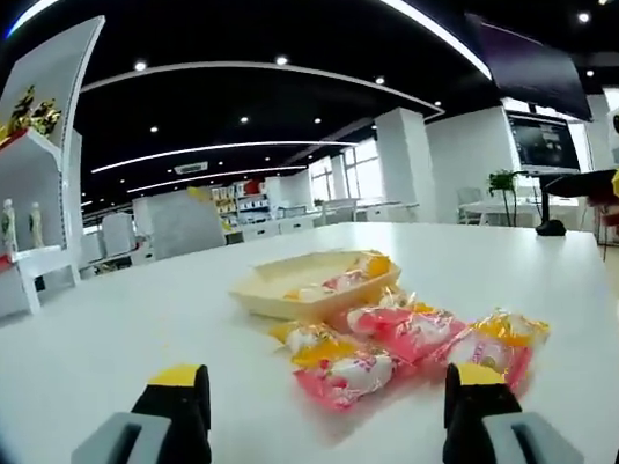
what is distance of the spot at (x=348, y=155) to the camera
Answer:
536.3cm.
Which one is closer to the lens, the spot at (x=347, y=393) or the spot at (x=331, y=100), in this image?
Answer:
The spot at (x=347, y=393).
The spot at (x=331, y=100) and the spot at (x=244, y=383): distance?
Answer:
445.5cm.
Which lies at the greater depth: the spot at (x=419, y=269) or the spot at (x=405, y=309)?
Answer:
The spot at (x=419, y=269).
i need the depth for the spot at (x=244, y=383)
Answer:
14.5cm.
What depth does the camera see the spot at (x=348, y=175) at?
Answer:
539.5cm.
